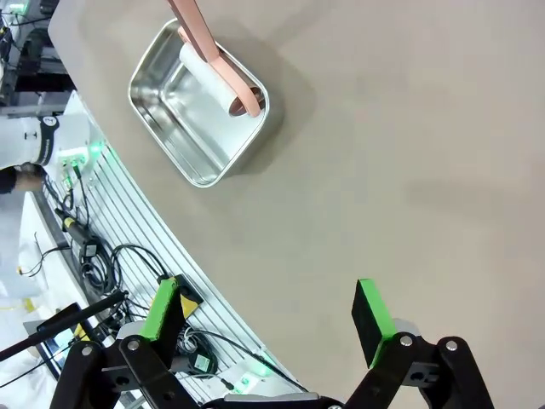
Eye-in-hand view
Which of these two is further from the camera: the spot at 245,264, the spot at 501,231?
The spot at 245,264.

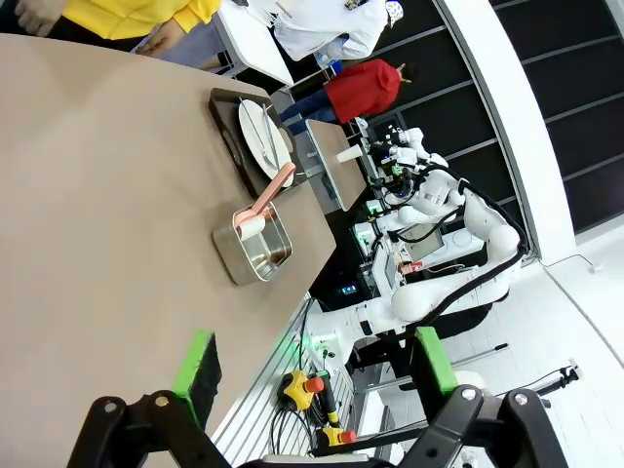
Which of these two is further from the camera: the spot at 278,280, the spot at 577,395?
The spot at 577,395.

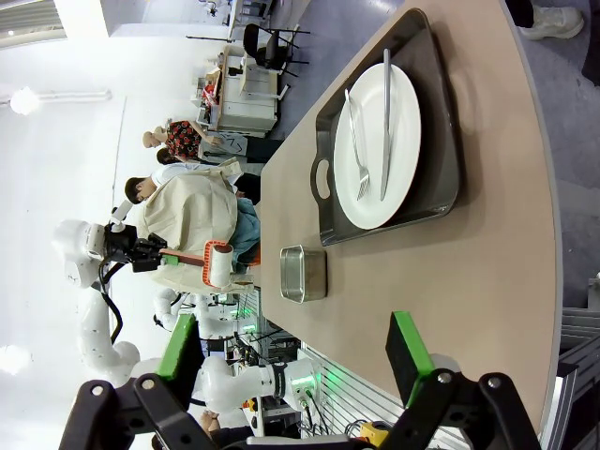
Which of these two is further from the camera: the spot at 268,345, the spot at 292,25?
The spot at 292,25.

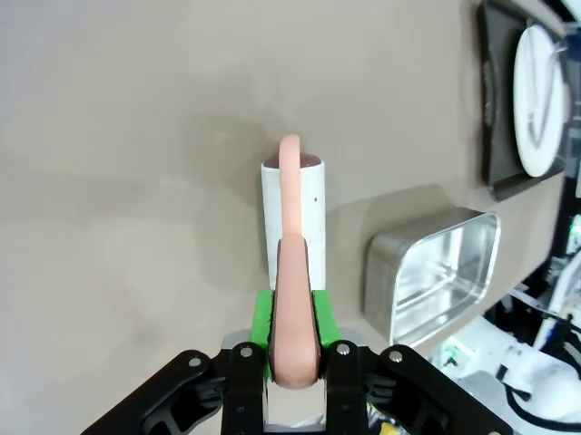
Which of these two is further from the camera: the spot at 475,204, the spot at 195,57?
The spot at 475,204.

